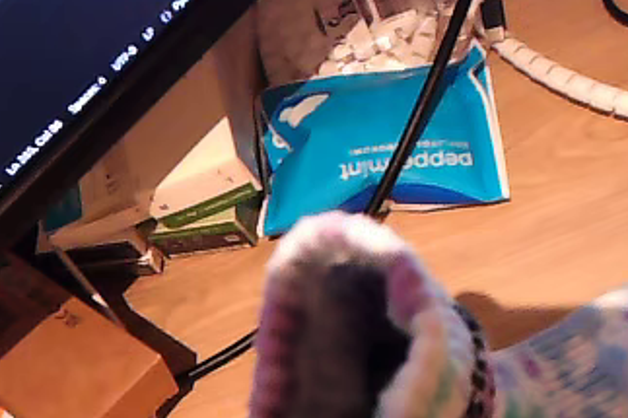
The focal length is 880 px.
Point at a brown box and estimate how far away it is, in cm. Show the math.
Pixel: (55, 362)
Opposite edges: (11, 413), (92, 311)
Size in pixels = sqrt((92 - 11)^2 + (413 - 311)^2) = 130 px
Physical size ≈ 5.3 cm
Depth = focal length * physical size / size in pixels = 880 * 5.3 / 130 = 35.9 cm
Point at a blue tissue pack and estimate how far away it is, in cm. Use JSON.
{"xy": [335, 129], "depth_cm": 40.6}
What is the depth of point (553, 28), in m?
0.435
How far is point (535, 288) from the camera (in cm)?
38.2
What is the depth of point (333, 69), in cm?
44.0
